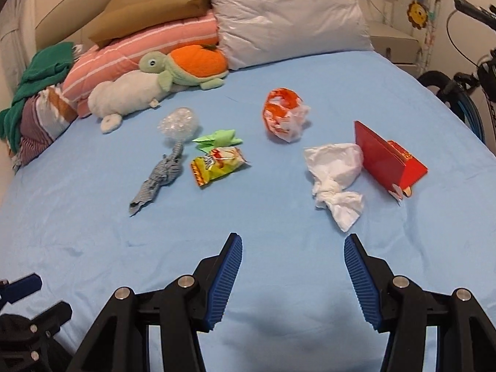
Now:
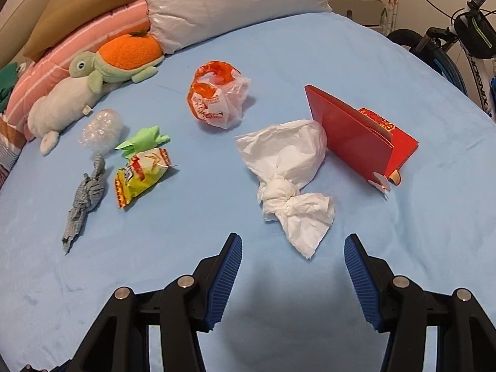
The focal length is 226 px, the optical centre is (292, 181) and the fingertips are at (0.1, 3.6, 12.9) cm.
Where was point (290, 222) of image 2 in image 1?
[335, 208]
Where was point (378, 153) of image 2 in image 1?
[396, 170]
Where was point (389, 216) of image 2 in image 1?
[400, 217]
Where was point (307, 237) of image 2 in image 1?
[344, 219]
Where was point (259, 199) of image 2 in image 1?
[314, 192]
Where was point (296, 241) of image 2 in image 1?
[338, 220]
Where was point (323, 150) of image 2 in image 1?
[360, 166]
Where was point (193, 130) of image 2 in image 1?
[262, 138]
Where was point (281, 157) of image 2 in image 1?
[332, 166]
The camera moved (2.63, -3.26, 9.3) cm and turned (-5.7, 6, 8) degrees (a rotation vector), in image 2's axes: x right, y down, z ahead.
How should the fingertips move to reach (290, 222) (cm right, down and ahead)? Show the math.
In image 1: (335, 208)
Lens distortion: small
Without the rotation = (335, 208) rotated by (5.7, -6, -8) degrees = (312, 181)
Disparity in y = 181 - 222 = -41 px
Pixels from centre = 181 - 181 = 0 px
Depth = (focal length * move down - pixels from centre * move ahead) / disparity = (226 * (-3.26) - 0 * 9.3) / (-41) = (-736.76 - 0) / (-41) = -736.76 / (-41) = 18.0 cm
Right of the camera = (x - centre x) * depth / focal length = (290 - 292) * 18.0 / 226 = -0.2 cm
Down from the camera = (y - centre y) * depth / focal length = (222 - 181) * 18.0 / 226 = 3.3 cm
Offset = (right, down, depth) - fingertips = (-0.2, 3.3, 18.0) - (0.1, 3.6, 12.9) = (-0.3, -0.3, 5.1) cm
Between the fingers? no
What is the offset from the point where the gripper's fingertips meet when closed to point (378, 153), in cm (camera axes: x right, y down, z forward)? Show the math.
In image 1: (396, 170)
Lens distortion: too large to triangulate
Estimated depth ≈ 16.4 cm
Right of the camera ≈ 6.5 cm
Down from the camera ≈ -2.2 cm
Offset = (right, down, depth) - fingertips = (6.5, -2.2, 16.4) - (0.1, 3.6, 12.9) = (6.4, -5.8, 3.5) cm
Between the fingers? no
